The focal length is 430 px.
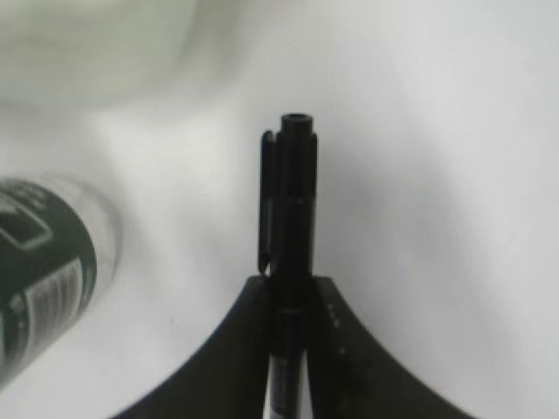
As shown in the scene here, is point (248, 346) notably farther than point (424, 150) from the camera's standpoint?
No

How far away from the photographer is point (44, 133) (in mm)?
175

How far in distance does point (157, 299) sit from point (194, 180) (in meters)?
0.054

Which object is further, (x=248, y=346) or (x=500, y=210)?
(x=500, y=210)

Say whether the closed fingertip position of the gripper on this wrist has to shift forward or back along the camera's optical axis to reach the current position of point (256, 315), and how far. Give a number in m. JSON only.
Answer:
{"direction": "back", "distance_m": 0.026}

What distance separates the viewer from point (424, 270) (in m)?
0.173

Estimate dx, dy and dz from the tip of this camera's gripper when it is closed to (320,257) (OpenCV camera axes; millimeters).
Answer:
(13, -7, 57)

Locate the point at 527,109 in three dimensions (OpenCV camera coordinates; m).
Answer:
(0.091, -0.032, 0.162)

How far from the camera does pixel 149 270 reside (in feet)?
0.592

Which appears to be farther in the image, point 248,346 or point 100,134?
point 100,134

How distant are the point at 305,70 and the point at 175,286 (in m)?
0.103

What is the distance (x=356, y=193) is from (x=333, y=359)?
98mm

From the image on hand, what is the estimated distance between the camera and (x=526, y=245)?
169mm

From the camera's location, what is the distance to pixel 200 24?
16.5 cm

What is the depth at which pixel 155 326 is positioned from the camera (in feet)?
0.603

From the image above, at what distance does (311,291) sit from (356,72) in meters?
0.092

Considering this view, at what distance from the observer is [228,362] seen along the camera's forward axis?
77 mm

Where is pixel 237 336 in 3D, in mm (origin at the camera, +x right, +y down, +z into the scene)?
(-9, 28, 86)

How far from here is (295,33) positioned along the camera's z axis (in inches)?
6.41

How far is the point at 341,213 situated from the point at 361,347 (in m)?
0.093

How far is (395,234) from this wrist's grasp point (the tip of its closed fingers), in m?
0.069

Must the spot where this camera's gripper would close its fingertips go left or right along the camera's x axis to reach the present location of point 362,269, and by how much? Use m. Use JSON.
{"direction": "right", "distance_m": 0.030}

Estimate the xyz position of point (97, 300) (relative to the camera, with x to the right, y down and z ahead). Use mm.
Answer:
(-80, 45, 186)

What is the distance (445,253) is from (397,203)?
0.091 feet

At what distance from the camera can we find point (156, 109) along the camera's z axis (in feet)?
0.559
